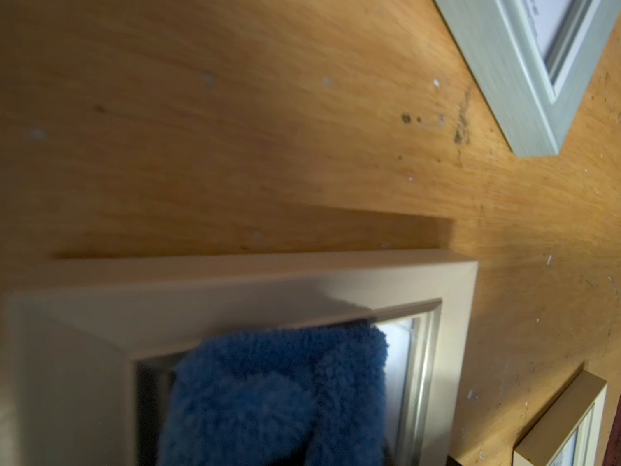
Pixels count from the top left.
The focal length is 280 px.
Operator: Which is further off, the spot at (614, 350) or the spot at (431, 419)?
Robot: The spot at (614, 350)
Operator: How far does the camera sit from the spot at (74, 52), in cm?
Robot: Around 6.5 cm
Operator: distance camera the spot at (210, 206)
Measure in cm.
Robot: Around 8.2 cm
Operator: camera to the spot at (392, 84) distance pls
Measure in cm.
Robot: Around 10.4 cm
